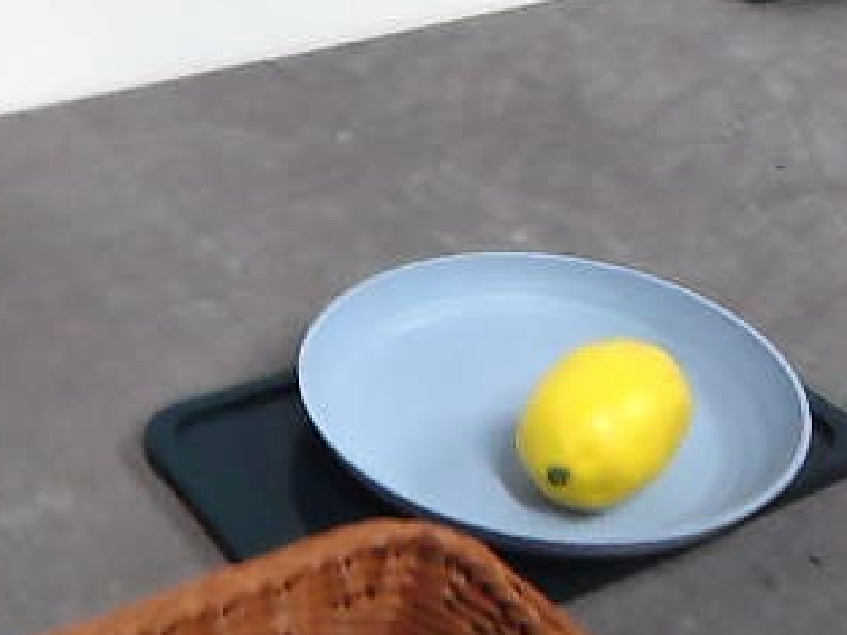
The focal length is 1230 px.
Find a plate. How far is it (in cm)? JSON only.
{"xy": [419, 367], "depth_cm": 55.3}
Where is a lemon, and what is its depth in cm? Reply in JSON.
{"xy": [606, 416], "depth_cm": 45.0}
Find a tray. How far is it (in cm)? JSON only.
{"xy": [237, 449], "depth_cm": 51.0}
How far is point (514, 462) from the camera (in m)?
0.503
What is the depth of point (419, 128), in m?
0.771
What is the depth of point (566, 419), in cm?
45.4
